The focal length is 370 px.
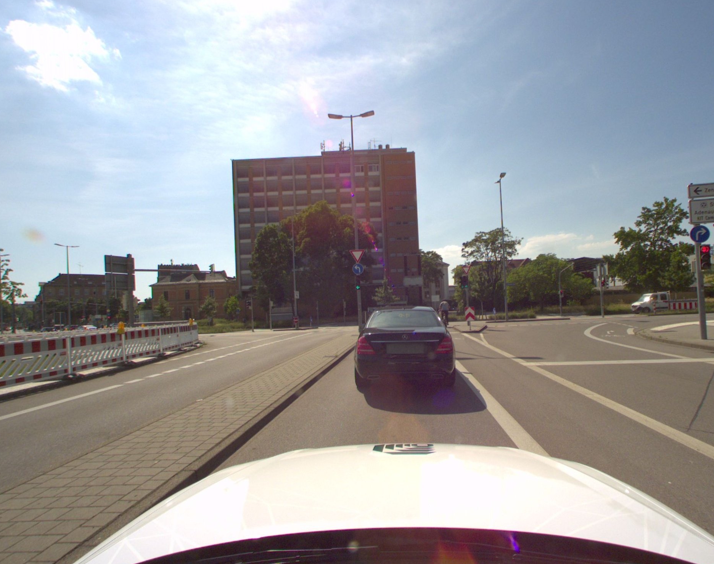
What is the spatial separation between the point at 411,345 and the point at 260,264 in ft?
186

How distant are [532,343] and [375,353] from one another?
986cm

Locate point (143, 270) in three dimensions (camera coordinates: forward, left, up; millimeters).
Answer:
(29036, 15343, 765)

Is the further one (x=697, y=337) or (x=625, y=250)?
(x=625, y=250)

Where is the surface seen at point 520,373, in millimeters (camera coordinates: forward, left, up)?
(7649, -3596, -1966)

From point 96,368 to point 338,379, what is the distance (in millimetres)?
7984

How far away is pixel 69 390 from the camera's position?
29.0ft

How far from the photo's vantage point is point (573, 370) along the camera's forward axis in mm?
7673

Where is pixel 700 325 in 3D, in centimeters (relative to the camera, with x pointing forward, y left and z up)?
(1531, -1588, -193)

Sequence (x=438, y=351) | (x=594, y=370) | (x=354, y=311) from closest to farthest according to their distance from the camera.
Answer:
(x=438, y=351) < (x=594, y=370) < (x=354, y=311)

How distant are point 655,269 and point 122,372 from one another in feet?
183

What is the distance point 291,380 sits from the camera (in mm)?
7250

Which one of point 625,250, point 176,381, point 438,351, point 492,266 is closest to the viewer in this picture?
point 438,351

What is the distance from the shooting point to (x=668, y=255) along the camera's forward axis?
46335 mm

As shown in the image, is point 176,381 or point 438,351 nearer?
point 438,351

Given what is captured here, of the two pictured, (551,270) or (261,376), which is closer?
(261,376)

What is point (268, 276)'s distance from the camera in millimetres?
59035

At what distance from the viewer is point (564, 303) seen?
55048 mm

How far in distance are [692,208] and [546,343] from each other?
6438 millimetres

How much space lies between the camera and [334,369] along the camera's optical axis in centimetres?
890

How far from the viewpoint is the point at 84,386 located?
942 centimetres

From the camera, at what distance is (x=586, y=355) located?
9.81 meters

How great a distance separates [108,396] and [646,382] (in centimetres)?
1028
